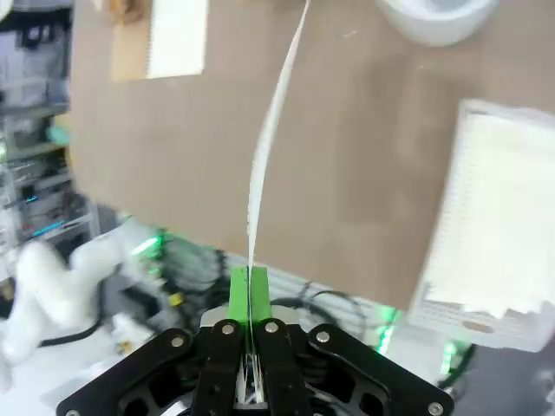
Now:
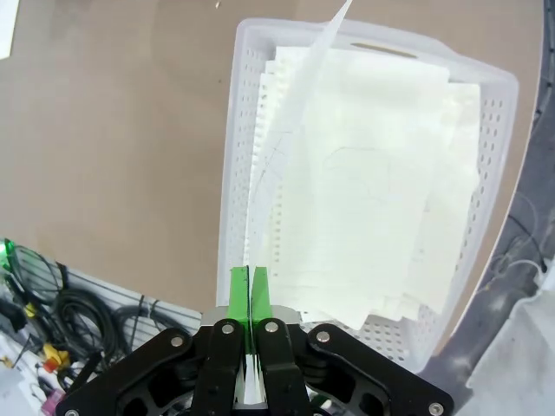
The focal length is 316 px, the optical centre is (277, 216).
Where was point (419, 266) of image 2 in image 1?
[547, 273]
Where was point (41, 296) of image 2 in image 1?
[187, 287]
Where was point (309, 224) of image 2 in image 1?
[481, 240]
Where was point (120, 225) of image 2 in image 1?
[322, 232]
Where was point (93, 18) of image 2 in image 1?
[301, 57]
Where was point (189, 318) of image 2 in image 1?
[343, 311]
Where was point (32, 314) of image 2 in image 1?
[177, 303]
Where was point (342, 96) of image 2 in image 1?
[512, 153]
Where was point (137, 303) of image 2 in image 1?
[295, 297]
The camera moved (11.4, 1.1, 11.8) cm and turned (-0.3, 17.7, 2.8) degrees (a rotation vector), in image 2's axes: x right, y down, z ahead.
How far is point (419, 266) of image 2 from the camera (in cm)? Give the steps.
In image 1: (547, 273)
Lens distortion: too large to triangulate
Depth by eye ≈ 27.1 cm
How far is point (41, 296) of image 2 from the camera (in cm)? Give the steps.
In image 1: (187, 287)
Lens distortion: too large to triangulate
Depth by eye ≈ 65.3 cm
